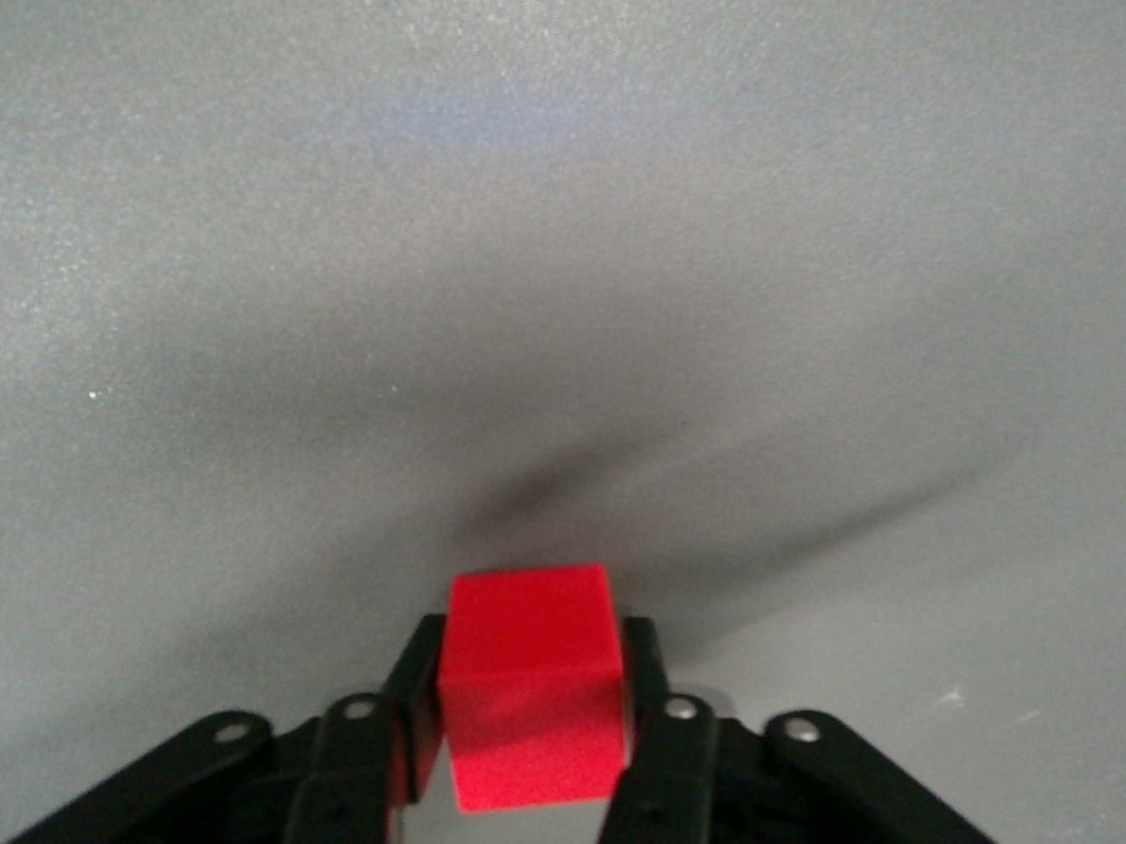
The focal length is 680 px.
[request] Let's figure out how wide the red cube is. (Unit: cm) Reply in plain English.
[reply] Around 3.6 cm across.
